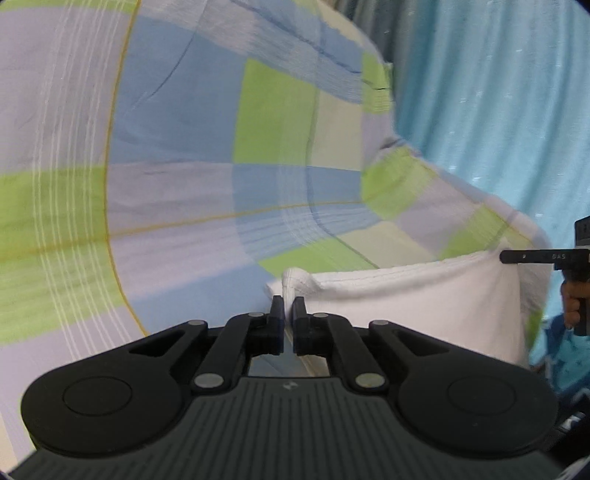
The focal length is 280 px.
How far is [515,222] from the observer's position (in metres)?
0.456

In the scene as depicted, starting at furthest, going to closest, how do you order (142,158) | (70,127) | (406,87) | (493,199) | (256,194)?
(406,87)
(493,199)
(256,194)
(142,158)
(70,127)

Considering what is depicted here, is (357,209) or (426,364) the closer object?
(426,364)

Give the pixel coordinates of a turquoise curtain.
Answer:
[498,92]

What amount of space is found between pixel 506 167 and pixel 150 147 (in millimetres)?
818

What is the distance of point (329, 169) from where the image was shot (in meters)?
0.504

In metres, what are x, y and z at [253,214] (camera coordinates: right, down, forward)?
(-0.054, -0.038, 0.381)

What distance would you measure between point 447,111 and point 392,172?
0.991 ft

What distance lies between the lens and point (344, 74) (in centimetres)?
45.8

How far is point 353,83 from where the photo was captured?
1.596ft

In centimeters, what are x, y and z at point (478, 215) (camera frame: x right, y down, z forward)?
(40.1, -5.7, 49.5)

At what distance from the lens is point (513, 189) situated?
58.1cm

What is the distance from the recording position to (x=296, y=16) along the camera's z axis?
317 millimetres

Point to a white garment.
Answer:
(413, 310)

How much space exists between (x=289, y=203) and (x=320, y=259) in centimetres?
10.8

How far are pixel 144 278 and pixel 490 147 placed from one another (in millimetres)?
831

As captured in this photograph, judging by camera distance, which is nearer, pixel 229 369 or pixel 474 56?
pixel 229 369

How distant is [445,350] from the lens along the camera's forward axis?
2.87 inches

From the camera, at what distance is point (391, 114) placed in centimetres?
59.9
